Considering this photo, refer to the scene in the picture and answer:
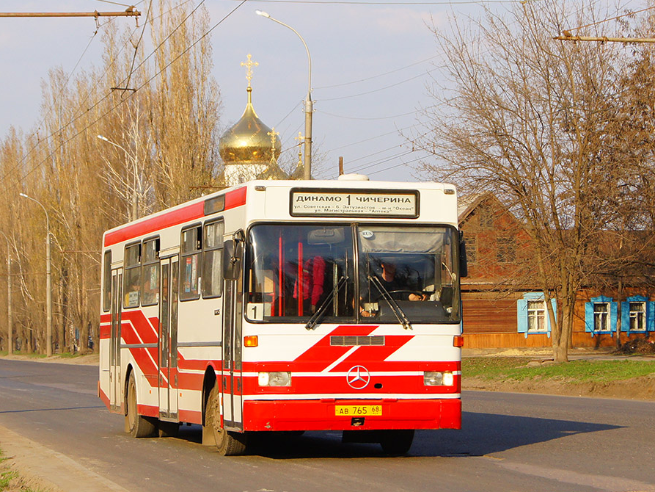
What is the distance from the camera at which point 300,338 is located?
11740mm

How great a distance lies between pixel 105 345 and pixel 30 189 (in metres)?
55.1

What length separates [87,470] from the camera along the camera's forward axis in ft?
37.2

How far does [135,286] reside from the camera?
16.6 metres

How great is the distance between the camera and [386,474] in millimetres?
10957

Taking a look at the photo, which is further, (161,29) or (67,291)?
(67,291)

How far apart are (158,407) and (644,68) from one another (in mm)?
26919

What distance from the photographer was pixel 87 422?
64.8ft

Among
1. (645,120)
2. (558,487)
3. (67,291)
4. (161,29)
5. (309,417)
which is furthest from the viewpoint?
(67,291)

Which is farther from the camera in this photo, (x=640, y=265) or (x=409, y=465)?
(x=640, y=265)

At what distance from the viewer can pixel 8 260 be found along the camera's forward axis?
7837 cm

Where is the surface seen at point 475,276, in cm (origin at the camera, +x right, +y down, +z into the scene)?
(733, 151, 5453)

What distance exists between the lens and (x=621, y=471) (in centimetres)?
1091

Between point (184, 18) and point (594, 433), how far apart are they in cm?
3632

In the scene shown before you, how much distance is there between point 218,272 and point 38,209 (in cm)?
6020

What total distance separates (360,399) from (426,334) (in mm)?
1004

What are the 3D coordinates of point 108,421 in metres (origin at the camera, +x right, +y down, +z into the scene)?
(-3.98, 3.19, 20.07)

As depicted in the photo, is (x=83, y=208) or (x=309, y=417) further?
(x=83, y=208)

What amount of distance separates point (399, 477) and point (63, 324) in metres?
69.4

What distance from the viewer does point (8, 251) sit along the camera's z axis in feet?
257

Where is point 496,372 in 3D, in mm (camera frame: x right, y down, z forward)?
(5007, 3739, 32557)

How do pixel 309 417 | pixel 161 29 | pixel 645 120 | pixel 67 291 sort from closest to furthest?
1. pixel 309 417
2. pixel 645 120
3. pixel 161 29
4. pixel 67 291

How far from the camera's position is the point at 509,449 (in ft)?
43.6
